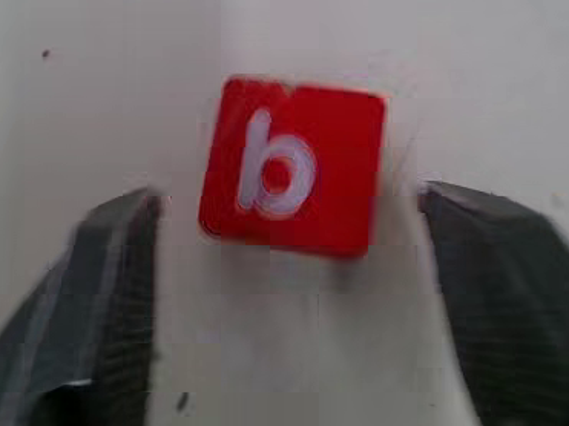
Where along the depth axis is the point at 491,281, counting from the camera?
About 8.0 centimeters.
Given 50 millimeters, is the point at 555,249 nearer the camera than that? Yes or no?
No.
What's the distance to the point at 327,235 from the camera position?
About 10.6 centimeters.
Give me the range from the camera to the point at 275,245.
About 10.6 centimeters.
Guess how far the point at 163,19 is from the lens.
About 13.5 centimeters.
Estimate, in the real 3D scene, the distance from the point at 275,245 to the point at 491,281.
About 3.8 centimeters.
